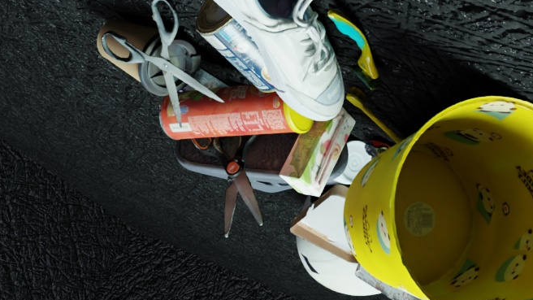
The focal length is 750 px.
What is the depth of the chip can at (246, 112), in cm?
100.8
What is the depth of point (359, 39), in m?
0.771
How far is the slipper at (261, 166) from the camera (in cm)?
109.5
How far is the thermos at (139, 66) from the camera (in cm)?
104.1
